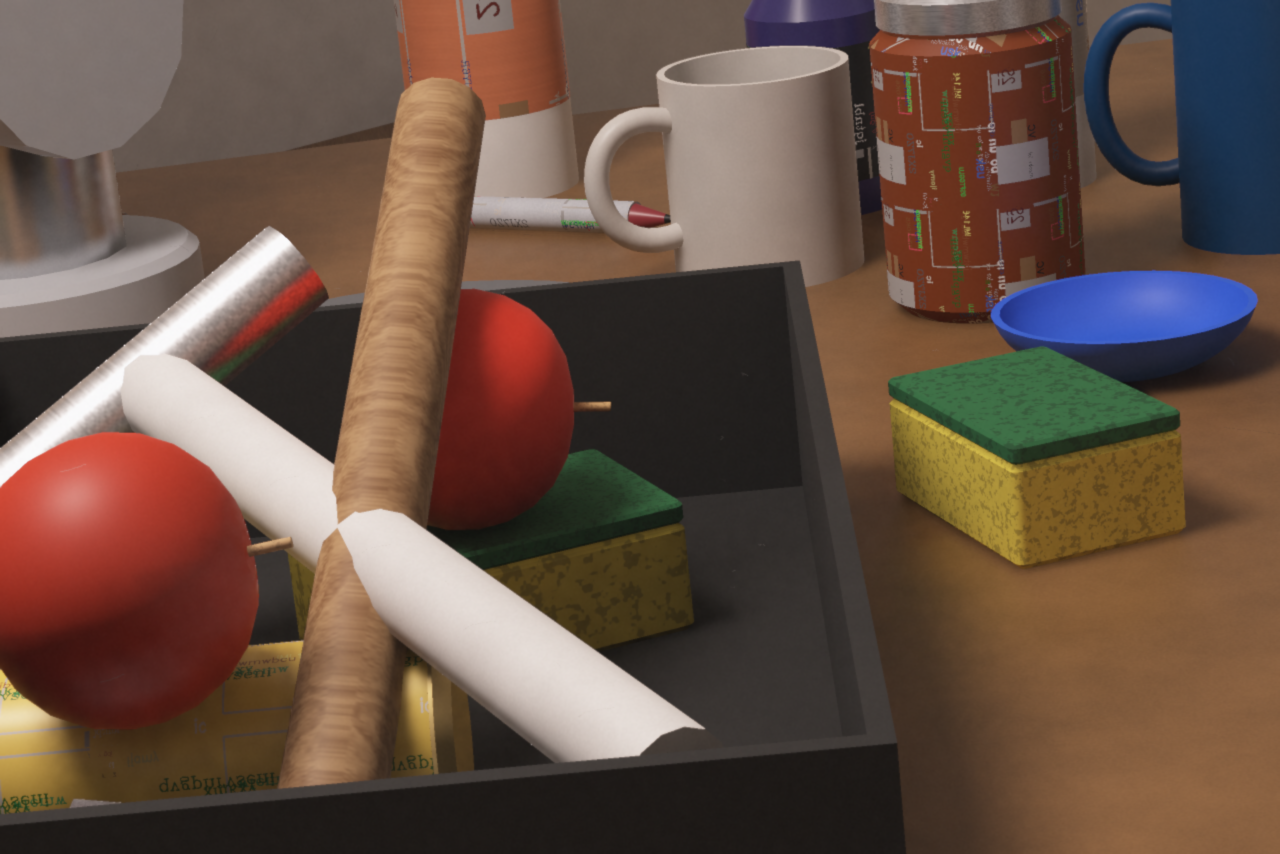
**Question:** What's the distance from my viewpoint to the hammer located at (381, 543)?
(a) 724 millimeters (b) 343 millimeters (c) 162 millimeters
**Answer:** a

**Question:** Is it the sponge located at (1038, 455) or the marker located at (554, 214) that's farther from the camera?
(a) the marker (b) the sponge
**Answer:** a

**Question:** So how far away from us is the jar located at (975, 152) in this picture?
(a) 2095 millimeters (b) 1117 millimeters (c) 595 millimeters
**Answer:** b

**Question:** How far would I have to move to get from point (382, 537) to the jar located at (975, 152) in a straight line?
(a) 450 millimeters (b) 203 millimeters (c) 302 millimeters
**Answer:** a

**Question:** depth of point (279, 635)
(a) 1752 millimeters (b) 3437 millimeters (c) 892 millimeters (d) 455 millimeters
**Answer:** c

